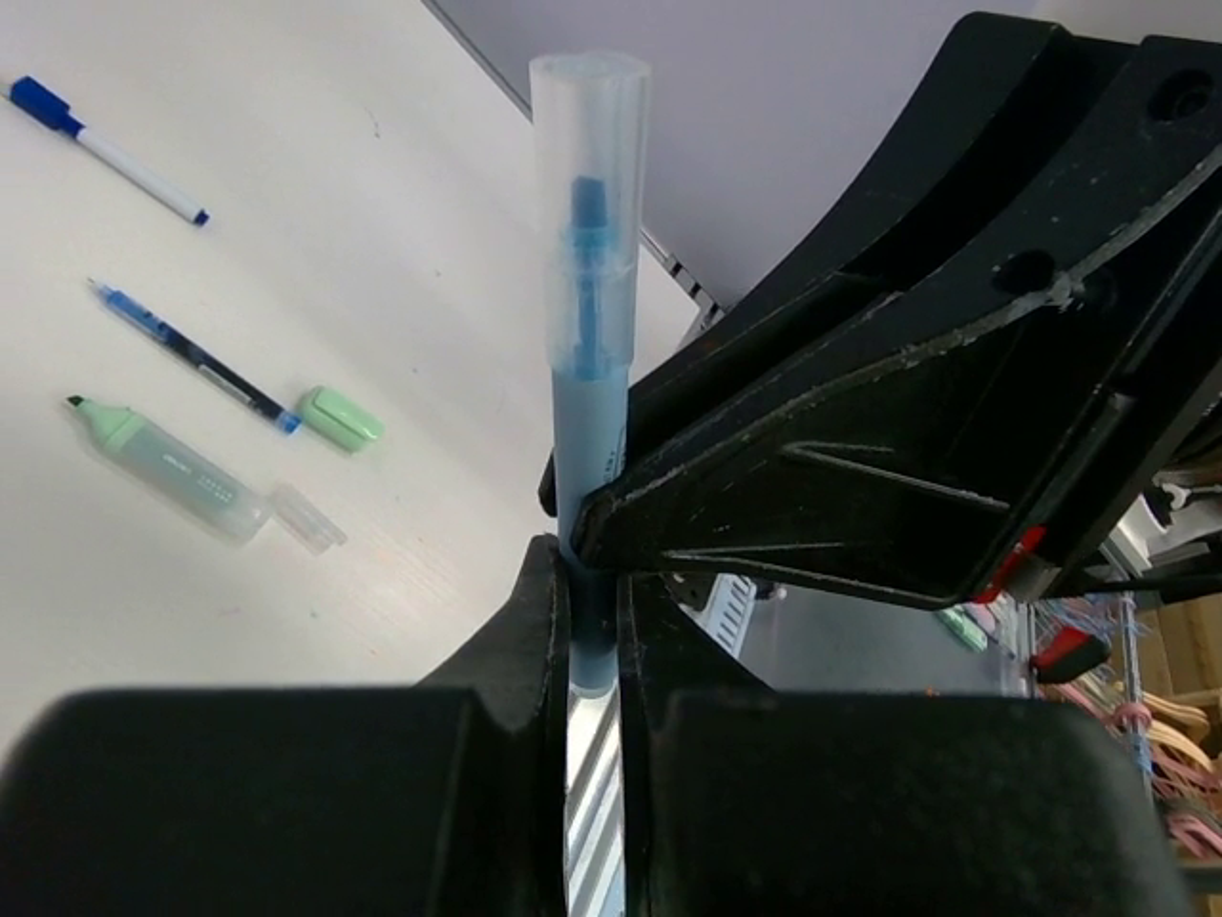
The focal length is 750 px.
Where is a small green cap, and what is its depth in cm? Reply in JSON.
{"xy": [325, 409], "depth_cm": 41.9}
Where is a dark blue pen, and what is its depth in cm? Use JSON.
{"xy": [121, 304], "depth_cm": 37.9}
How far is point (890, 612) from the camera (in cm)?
75.1
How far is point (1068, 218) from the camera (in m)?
0.112
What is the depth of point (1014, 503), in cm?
13.4
